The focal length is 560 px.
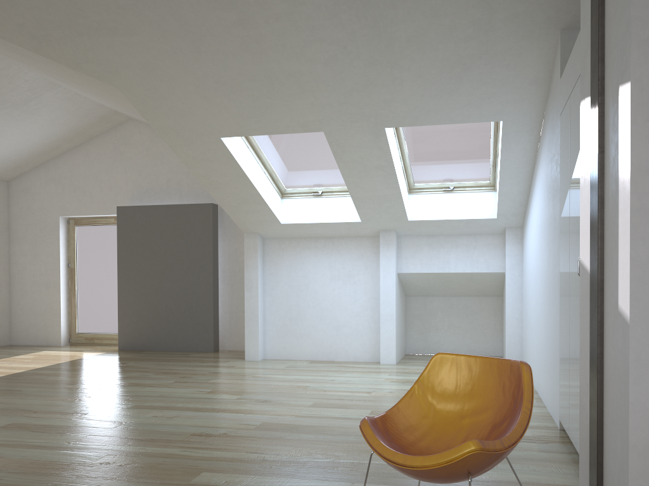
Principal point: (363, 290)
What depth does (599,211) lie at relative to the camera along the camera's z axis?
1888 millimetres

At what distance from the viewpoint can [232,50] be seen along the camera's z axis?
440 centimetres

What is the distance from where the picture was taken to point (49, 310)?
937 cm

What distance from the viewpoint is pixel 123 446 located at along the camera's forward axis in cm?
367

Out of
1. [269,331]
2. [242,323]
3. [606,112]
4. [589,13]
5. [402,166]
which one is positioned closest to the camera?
[606,112]

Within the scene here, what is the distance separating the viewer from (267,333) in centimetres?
770

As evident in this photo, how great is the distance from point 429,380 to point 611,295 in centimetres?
117

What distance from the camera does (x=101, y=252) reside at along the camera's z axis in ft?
30.8

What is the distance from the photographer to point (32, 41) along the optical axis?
14.6ft

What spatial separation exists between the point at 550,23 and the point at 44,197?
337 inches

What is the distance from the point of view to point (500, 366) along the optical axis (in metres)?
2.61

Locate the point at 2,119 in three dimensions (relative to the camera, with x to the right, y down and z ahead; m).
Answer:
(-4.95, -2.34, 7.72)

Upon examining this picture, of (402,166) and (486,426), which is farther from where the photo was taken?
(402,166)

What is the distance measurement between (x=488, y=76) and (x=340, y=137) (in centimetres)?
154

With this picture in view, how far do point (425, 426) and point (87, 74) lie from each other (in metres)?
4.21

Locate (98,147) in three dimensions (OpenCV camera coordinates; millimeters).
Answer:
(-4298, -2316, 9128)

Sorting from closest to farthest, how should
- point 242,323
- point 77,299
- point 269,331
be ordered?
point 269,331
point 242,323
point 77,299

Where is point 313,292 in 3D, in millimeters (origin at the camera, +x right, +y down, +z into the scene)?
(-672, 33, 7556)

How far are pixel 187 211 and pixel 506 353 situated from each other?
16.7 feet

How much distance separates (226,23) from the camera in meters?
4.14

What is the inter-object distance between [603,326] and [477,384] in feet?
2.93

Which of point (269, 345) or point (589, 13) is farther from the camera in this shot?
point (269, 345)

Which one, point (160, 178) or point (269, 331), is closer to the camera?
point (269, 331)
